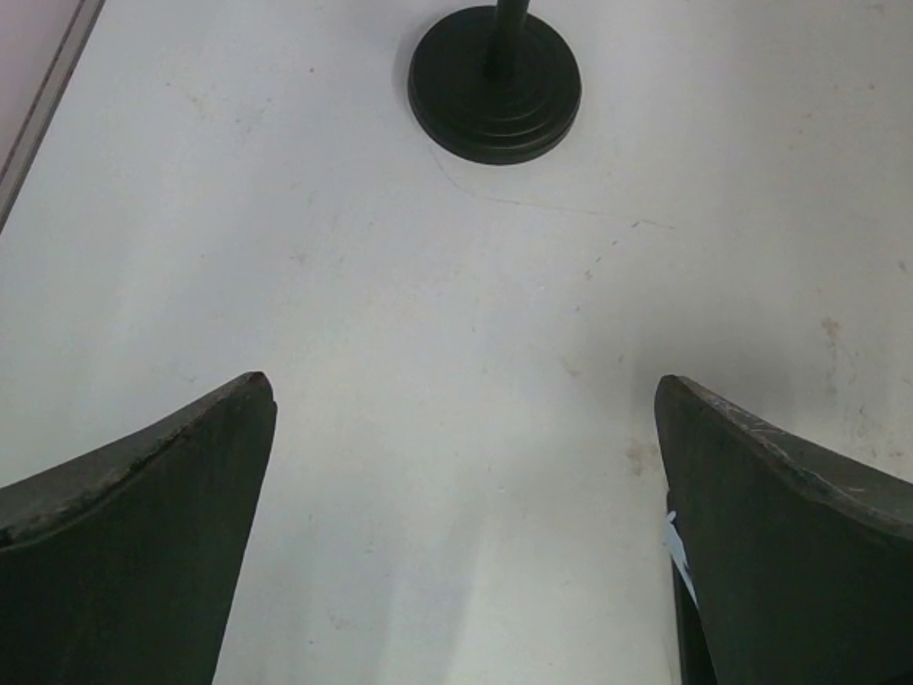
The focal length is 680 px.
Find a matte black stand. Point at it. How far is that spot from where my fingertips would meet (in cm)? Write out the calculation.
Where the fingertips would meet: at (458, 390), depth ≈ 14.9 cm
Matte black stand: at (494, 72), depth ≈ 42.0 cm
Forward = object depth - fingertip depth = 42.0 - 14.9 = 27.1 cm
Right of the fingertips ≈ 1.9 cm
Down from the fingertips ≈ -16.6 cm
Distance = sqrt(forward^2 + right^2 + down^2) = sqrt(27.1^2 + 1.9^2 + (-16.6)^2) = 31.8 cm
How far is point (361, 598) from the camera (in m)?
0.351
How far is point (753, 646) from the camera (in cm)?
9.8
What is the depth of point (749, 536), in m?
0.100
